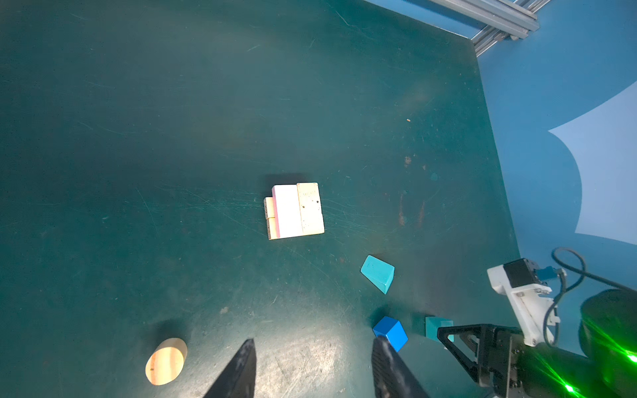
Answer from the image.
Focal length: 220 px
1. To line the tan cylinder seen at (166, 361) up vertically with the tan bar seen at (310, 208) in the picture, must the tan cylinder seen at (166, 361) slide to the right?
yes
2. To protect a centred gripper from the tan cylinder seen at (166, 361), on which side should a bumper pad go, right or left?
left
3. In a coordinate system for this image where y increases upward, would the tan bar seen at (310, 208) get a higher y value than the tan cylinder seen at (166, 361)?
yes
